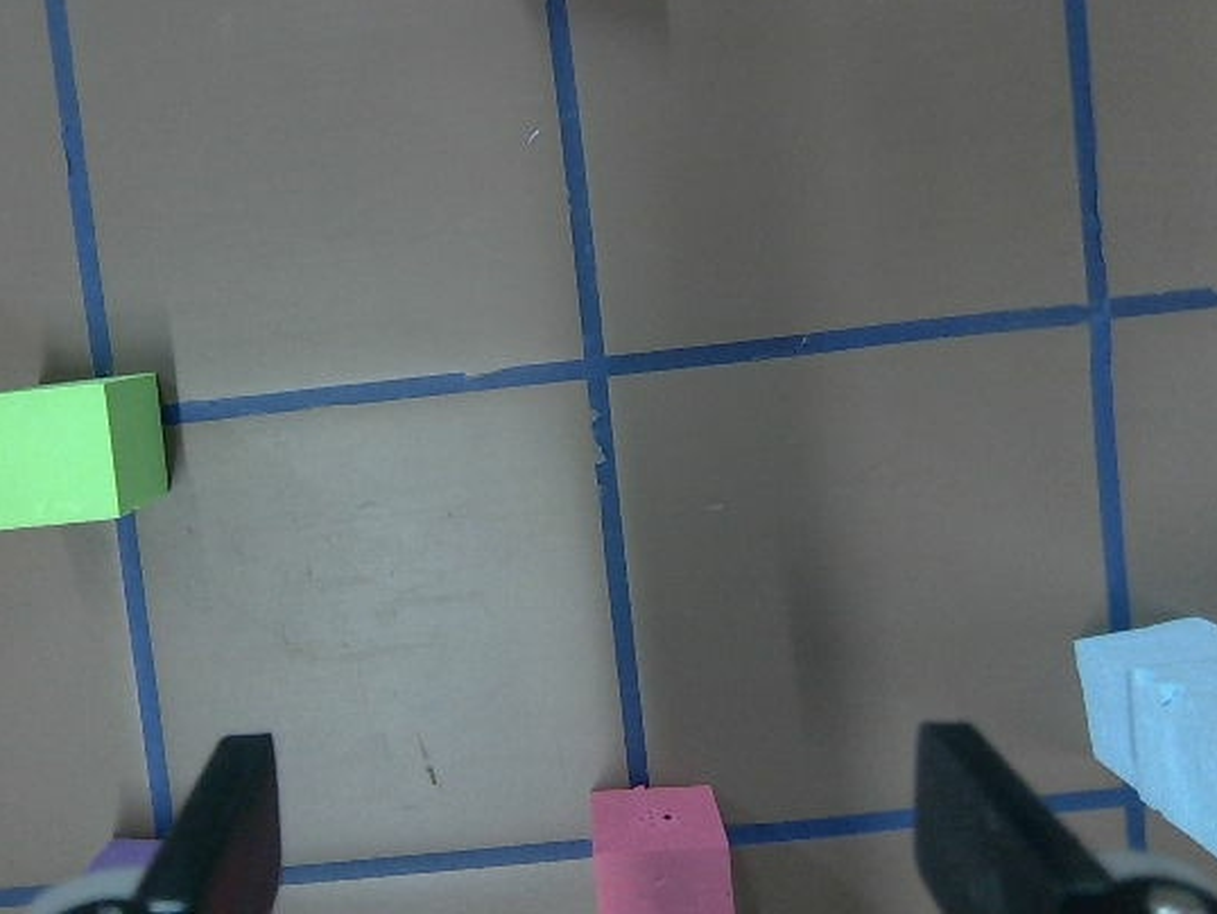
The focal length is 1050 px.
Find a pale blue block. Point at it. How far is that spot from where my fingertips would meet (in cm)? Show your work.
Where the fingertips would meet: at (589, 750), depth ≈ 16.0 cm
Pale blue block: at (1177, 700), depth ≈ 44.0 cm
Forward = object depth - fingertip depth = 44.0 - 16.0 = 28.0 cm
Right of the fingertips ≈ 26.9 cm
Down from the fingertips ≈ 8.1 cm
Distance = sqrt(forward^2 + right^2 + down^2) = sqrt(28.0^2 + 26.9^2 + 8.1^2) = 39.7 cm
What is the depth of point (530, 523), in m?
0.531
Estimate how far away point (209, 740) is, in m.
0.546
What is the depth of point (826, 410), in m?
0.518
